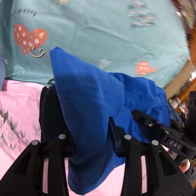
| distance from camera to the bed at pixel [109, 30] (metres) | 0.274 |
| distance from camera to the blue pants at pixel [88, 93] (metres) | 0.093 |
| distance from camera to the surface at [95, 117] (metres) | 0.091 |
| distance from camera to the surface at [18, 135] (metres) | 0.219 |
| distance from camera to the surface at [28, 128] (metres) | 0.253 |
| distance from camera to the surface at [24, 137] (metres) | 0.229 |
